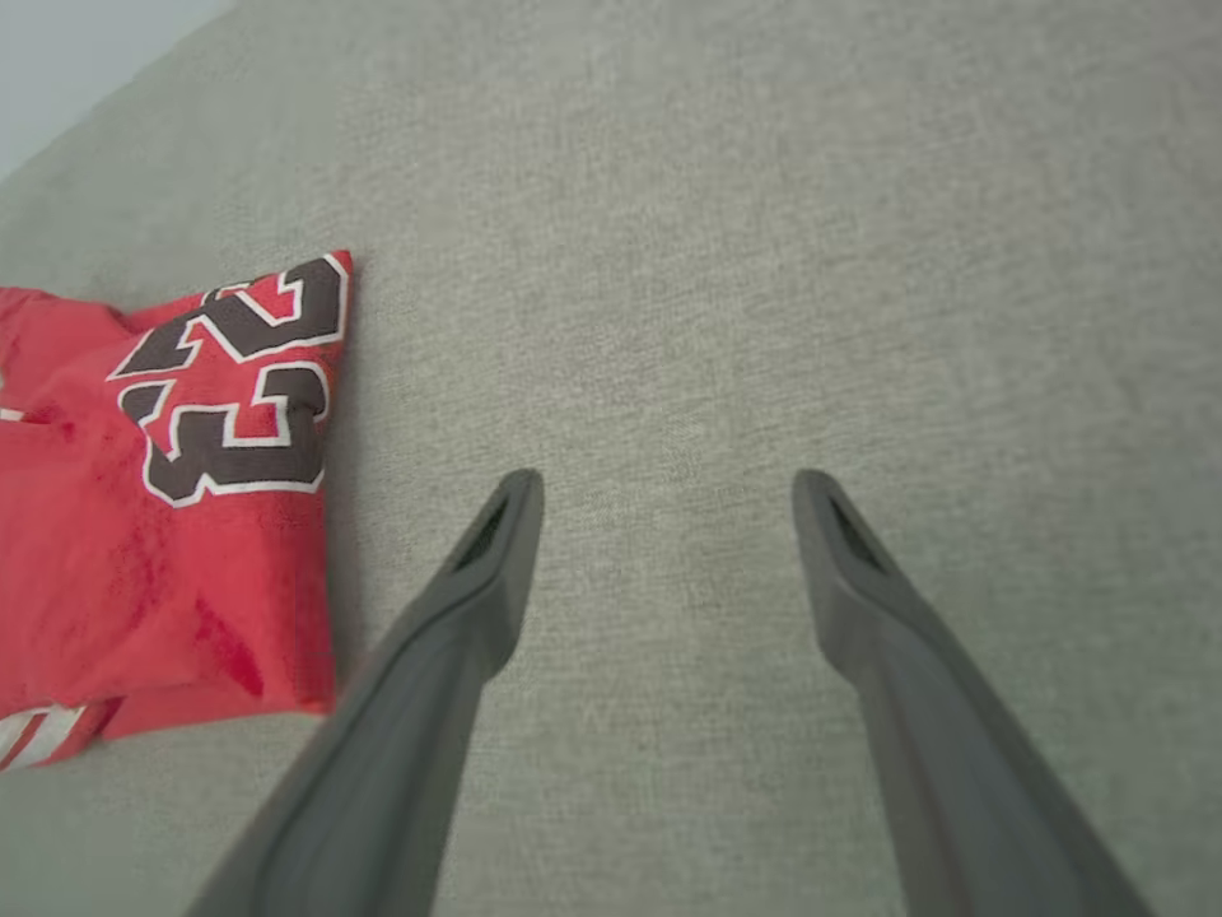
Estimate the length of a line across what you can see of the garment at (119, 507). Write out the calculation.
Real size ≈ 16.6 cm
Endpoints: (98, 304), (143, 733)
Size in pixels = √((143 − 98)² + (733 − 304)²) = 431 px
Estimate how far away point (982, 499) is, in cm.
13.6
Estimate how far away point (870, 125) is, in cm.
16.2
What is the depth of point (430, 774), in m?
0.06
